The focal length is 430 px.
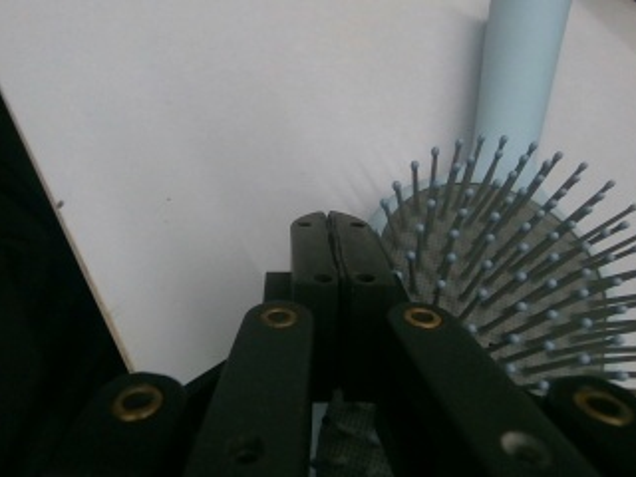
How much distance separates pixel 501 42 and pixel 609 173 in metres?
0.07

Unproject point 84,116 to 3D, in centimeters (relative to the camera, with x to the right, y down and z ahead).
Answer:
(-7.5, -4.0, 13.5)

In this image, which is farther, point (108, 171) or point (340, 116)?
point (340, 116)

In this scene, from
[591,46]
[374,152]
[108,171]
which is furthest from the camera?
[591,46]

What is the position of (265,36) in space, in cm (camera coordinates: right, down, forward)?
(-2.0, -7.8, 16.5)

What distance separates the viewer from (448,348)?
0.215 ft

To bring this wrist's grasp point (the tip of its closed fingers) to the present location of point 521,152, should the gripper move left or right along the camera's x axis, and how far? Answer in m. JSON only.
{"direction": "right", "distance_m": 0.069}

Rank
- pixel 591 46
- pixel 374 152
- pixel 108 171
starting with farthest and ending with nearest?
1. pixel 591 46
2. pixel 374 152
3. pixel 108 171

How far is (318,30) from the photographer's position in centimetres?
17.3

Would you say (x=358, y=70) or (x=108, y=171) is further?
(x=358, y=70)

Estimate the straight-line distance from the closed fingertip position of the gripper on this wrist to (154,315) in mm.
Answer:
48

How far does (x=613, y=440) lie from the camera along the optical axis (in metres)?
0.05

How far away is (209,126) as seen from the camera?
14.3 cm

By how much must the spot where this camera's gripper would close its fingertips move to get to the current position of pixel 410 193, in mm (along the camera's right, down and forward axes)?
(28, -21, 29)

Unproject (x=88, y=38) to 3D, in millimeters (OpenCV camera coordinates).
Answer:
(-81, -71, 147)

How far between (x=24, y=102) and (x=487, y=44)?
0.17 metres

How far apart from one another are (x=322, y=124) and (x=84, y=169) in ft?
0.26

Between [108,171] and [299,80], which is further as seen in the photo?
[299,80]

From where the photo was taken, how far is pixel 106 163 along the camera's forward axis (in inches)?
5.09

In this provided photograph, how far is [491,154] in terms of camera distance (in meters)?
0.15

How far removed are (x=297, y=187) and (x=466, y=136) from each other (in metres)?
0.07

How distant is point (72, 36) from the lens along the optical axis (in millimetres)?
146

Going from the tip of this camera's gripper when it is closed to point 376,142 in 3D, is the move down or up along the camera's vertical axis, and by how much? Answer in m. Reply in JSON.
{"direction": "up", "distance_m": 0.041}

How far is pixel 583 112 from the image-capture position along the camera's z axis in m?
0.18

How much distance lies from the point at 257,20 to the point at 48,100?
0.271 feet

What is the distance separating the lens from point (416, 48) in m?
0.18

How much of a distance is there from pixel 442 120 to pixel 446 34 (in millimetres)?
48
